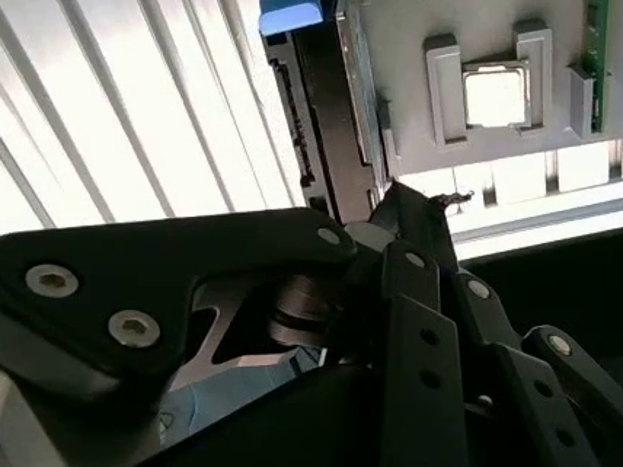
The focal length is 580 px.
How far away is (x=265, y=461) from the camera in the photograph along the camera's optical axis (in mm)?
70

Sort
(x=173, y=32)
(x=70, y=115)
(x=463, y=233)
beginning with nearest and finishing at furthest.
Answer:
(x=173, y=32)
(x=70, y=115)
(x=463, y=233)

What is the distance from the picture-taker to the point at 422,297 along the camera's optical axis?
4.10 inches

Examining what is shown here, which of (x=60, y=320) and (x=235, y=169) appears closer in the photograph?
(x=60, y=320)

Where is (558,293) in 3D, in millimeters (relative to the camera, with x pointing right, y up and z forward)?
(529, -128, 1185)

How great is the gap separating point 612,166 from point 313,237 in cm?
30.4

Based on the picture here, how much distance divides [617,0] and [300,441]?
0.298 m

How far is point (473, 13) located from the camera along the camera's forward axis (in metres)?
0.291

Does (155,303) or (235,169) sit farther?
(235,169)

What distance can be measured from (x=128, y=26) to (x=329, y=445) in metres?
0.292

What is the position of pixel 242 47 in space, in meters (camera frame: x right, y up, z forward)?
(-0.036, 0.099, 0.317)

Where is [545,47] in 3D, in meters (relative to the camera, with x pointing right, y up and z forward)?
(0.119, 0.095, 0.287)

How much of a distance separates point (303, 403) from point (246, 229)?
35 mm

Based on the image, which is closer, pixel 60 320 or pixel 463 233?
pixel 60 320

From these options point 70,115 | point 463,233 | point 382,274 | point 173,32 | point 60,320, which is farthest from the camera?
point 463,233

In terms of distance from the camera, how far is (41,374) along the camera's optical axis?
0.242ft

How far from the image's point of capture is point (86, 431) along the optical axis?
0.074m

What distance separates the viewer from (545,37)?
0.285m

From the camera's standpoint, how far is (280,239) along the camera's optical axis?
0.105m

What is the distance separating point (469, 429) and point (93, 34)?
30.1cm

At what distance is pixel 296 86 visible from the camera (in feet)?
0.556

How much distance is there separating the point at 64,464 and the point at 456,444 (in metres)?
0.048

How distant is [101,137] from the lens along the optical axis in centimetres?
34.9
